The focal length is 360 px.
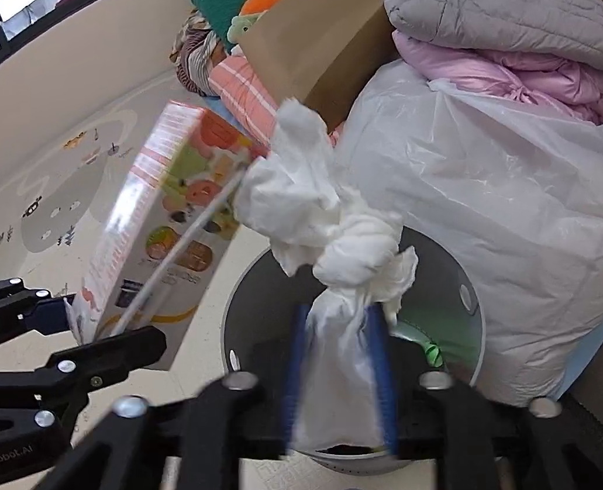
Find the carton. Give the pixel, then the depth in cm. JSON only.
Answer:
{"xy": [155, 233], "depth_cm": 13.2}

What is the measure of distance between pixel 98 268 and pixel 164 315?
0.036 metres

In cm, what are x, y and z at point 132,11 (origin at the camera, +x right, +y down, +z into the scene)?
(-75.7, -97.4, 118.2)

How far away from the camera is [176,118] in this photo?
0.132 m

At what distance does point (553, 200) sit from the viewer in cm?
31.1

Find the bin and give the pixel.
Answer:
(474, 321)

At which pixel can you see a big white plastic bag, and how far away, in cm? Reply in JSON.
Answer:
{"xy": [506, 221], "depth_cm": 32.5}

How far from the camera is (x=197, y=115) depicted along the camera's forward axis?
126 millimetres

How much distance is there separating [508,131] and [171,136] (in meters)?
0.345

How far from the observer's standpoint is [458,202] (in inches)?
13.86

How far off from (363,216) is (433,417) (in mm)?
72

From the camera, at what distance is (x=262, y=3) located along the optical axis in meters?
0.905

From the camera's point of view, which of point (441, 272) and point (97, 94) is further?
point (97, 94)

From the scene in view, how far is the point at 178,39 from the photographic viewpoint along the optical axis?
123.5cm

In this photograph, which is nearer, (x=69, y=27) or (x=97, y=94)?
(x=69, y=27)

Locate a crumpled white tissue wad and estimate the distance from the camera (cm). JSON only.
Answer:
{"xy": [337, 227], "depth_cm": 12.3}

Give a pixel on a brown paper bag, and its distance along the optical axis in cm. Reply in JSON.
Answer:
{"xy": [319, 28], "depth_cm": 56.2}

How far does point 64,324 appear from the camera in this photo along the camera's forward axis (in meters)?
0.151

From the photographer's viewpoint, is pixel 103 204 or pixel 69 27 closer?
pixel 103 204

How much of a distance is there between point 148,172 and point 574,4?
564 millimetres

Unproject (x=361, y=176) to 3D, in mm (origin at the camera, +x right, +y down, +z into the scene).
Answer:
(79, -90, 468)

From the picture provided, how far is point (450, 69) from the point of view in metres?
0.392
